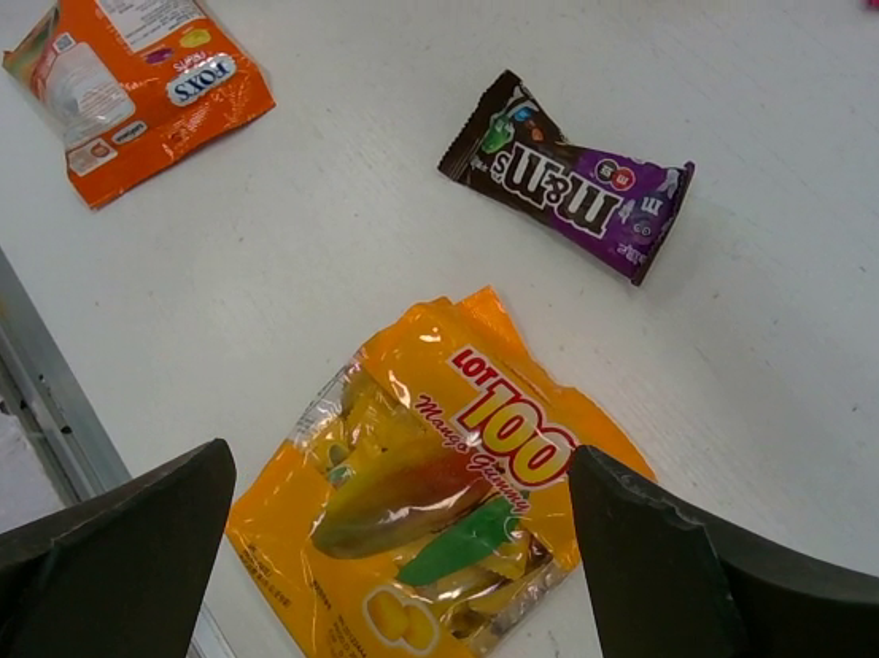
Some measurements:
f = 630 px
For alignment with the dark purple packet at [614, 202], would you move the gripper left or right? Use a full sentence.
Compared with the jaws, the dark purple packet is off to the right.

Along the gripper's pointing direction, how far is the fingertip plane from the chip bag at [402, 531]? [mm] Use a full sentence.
Moving straight along its axis, the tool tip reaches the level of the chip bag at [402, 531] after 39 mm.

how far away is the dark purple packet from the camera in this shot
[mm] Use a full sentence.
Seen from the camera, the dark purple packet lies at a depth of 308 mm.

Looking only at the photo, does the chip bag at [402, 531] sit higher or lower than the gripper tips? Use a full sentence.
The chip bag at [402, 531] is lower in the photo.

